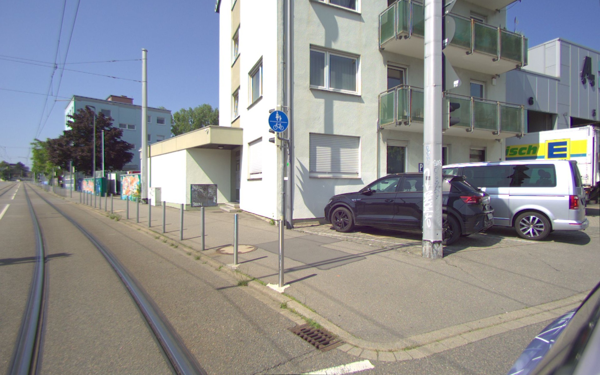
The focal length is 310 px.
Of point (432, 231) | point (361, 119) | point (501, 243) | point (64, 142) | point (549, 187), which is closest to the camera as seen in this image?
point (432, 231)

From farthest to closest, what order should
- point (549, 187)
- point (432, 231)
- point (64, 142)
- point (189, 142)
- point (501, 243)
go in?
point (64, 142) → point (189, 142) → point (549, 187) → point (501, 243) → point (432, 231)

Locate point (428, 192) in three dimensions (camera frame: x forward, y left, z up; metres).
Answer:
(5.69, -2.44, -0.15)

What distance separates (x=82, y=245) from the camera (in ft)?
24.4

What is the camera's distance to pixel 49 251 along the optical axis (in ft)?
22.3

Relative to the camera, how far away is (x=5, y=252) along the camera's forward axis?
6.60m

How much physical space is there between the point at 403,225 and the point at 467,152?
7.59 metres

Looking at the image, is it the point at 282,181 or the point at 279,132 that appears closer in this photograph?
the point at 279,132

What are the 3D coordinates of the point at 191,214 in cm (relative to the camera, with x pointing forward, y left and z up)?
(1302, 441, -124)

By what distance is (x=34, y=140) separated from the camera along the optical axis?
76003 mm

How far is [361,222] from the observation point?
804 cm

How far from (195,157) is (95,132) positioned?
36067 mm

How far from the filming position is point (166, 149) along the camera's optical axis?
16.8 meters

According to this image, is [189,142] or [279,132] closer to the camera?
[279,132]

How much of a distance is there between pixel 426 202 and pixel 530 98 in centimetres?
1346

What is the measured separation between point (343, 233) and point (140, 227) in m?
6.79

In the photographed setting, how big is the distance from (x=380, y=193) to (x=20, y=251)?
323 inches

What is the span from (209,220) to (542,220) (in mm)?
9758

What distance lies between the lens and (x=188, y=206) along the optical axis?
14820mm

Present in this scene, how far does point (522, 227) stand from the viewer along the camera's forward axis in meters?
7.67

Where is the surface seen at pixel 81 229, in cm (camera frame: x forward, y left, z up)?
(1011, 698, -142)

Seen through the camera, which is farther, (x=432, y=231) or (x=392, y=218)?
(x=392, y=218)

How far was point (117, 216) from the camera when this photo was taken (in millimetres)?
12445
